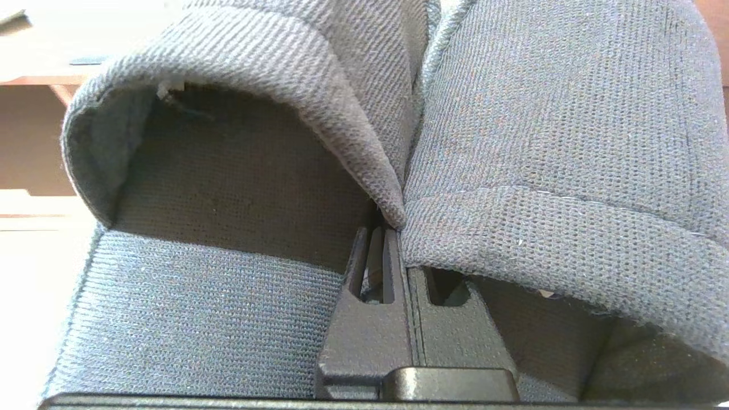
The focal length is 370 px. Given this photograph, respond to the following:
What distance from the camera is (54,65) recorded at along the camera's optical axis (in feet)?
1.89

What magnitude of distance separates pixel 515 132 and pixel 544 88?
0.072 feet

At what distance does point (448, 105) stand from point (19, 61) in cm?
75.7

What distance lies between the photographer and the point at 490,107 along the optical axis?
5.18 inches

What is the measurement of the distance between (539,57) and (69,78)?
27.17 inches

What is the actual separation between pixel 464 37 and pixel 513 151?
0.06 metres

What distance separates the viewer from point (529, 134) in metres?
0.12

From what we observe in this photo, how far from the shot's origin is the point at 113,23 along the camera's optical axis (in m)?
0.53

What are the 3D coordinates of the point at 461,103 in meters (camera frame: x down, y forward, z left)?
(-0.040, 0.137, -0.036)

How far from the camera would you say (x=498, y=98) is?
0.13 metres

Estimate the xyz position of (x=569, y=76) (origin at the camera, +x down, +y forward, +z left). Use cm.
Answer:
(-4.7, 12.9, -7.2)

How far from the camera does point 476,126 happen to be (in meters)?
0.13

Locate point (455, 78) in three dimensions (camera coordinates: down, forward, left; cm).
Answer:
(-5.1, 14.4, -3.5)

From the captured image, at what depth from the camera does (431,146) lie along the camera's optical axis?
0.14 metres

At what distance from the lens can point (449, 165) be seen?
0.13 meters

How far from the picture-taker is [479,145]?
0.410 ft
